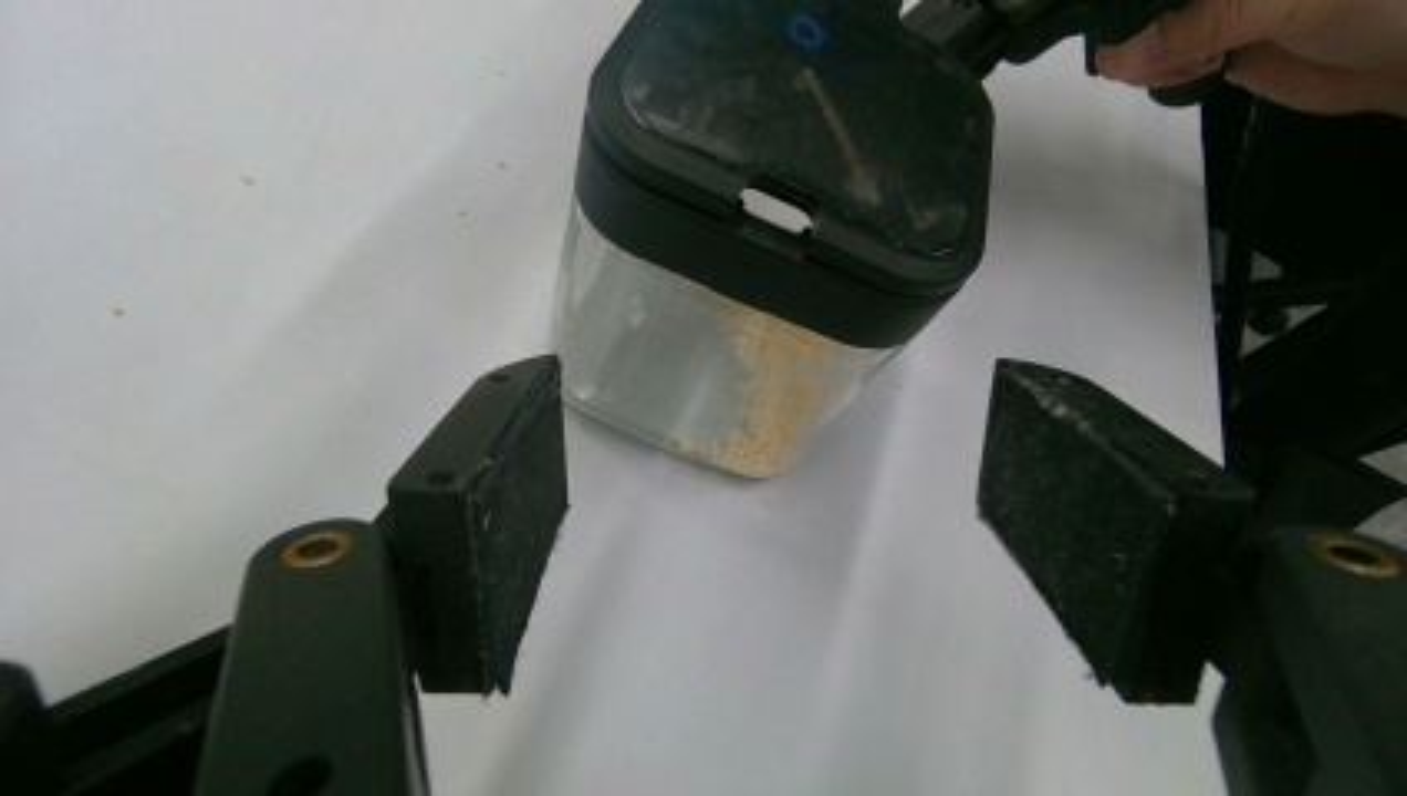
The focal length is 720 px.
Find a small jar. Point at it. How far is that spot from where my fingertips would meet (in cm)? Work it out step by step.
Where the fingertips would meet: at (768, 411), depth ≈ 11.2 cm
Small jar: at (778, 220), depth ≈ 12.3 cm
Ahead = object depth - fingertip depth = 12.3 - 11.2 = 1.1 cm
Right of the fingertips ≈ 0.3 cm
Down from the fingertips ≈ -3.2 cm
Straight-line distance = sqrt(ahead^2 + right^2 + down^2) = sqrt(1.1^2 + 0.3^2 + (-3.2)^2) = 3.4 cm
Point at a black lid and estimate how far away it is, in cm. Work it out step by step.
Location: (784, 97)
Edges: (596, 75), (983, 225)
Span in pixels = sqrt((983 - 596)^2 + (225 - 75)^2) = 415 px
Actual span ≈ 7.3 cm
Distance = focal length * actual span / span in pixels = 720 * 7.3 / 415 = 12.7 cm
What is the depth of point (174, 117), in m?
0.195
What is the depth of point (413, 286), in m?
0.190
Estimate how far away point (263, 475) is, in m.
0.156
